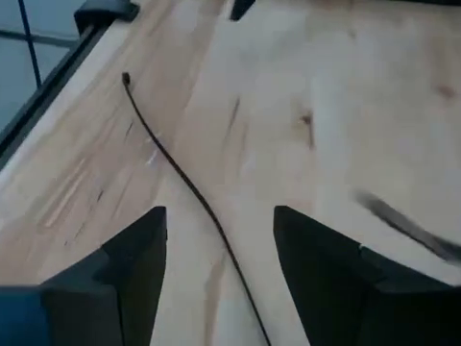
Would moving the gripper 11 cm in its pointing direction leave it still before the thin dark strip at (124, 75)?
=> yes
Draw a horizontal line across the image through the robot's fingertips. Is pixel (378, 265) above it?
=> no
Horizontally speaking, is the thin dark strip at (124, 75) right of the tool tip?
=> no
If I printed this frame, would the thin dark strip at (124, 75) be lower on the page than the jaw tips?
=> no
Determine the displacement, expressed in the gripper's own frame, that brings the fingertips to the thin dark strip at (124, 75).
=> left 6.2 cm, then up 4.2 cm, then forward 15.2 cm
